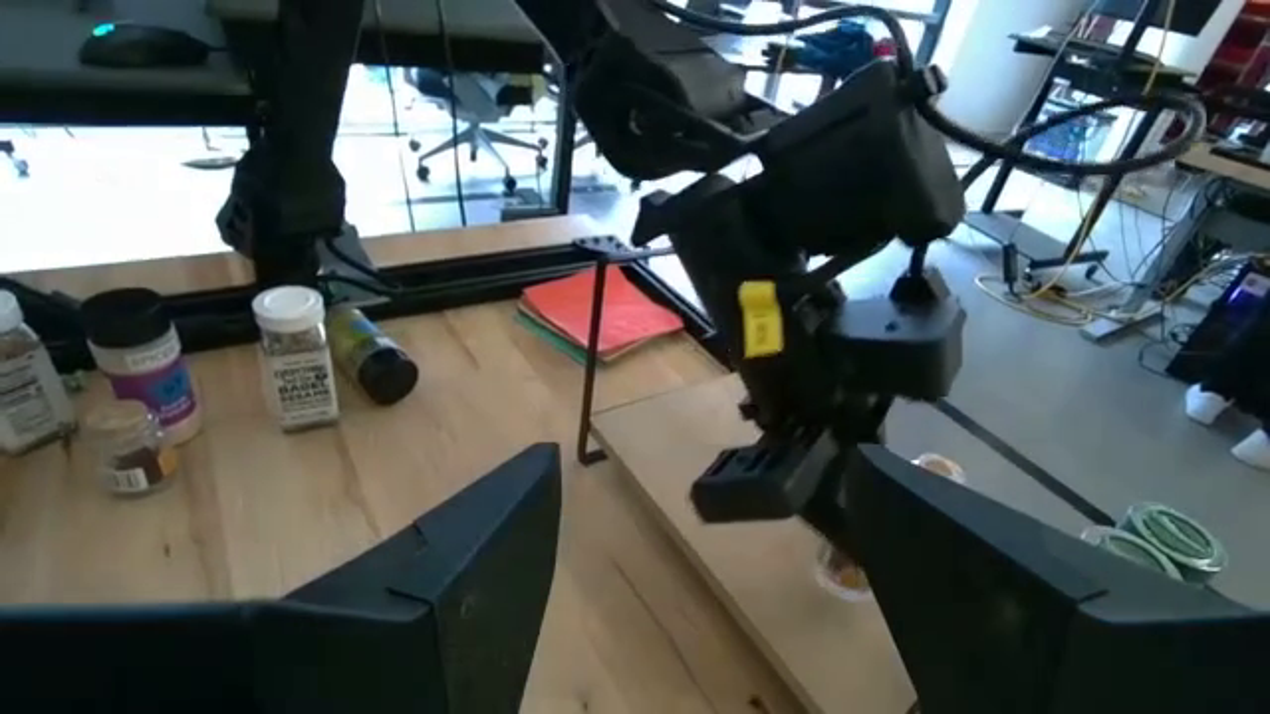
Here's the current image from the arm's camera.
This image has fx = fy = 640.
Question: How much does the white-capped jar seen at 288,308 measure along its longest side? Give it in cm. Just the number.
Answer: 11.0

Question: Let me know the depth of the white-capped jar seen at 288,308. Give it in cm. Just the number.
Answer: 45.2

